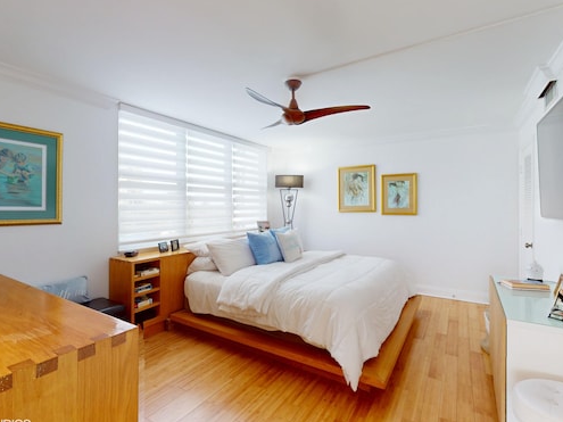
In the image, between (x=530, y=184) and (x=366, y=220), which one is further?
(x=366, y=220)

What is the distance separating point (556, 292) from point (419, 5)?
1.77m

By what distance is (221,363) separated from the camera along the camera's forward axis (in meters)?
2.59

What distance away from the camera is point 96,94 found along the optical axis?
9.66 ft

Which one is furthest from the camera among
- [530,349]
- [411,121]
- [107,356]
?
[411,121]

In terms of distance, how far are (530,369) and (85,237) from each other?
138 inches

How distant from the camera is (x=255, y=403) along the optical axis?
6.75 feet

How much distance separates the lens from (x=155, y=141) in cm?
359

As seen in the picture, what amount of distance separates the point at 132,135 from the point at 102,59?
120 centimetres

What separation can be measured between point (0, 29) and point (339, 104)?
8.39 feet

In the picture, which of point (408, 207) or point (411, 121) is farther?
point (408, 207)

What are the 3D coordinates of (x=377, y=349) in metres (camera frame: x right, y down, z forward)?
(0.72, 1.03, 2.13)

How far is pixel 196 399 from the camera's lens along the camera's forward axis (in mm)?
2128

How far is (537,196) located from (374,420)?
2552mm

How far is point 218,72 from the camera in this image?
238 centimetres

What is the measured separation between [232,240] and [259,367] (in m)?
1.42

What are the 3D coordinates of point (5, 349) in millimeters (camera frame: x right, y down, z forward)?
(-602, 304, 698)

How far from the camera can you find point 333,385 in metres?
2.23

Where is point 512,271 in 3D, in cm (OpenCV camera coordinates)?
(297, 77, 353)

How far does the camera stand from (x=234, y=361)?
2614 mm

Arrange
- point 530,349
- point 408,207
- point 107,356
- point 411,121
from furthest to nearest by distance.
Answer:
point 408,207 → point 411,121 → point 530,349 → point 107,356

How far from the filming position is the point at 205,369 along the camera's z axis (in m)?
2.51

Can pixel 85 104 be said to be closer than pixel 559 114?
No
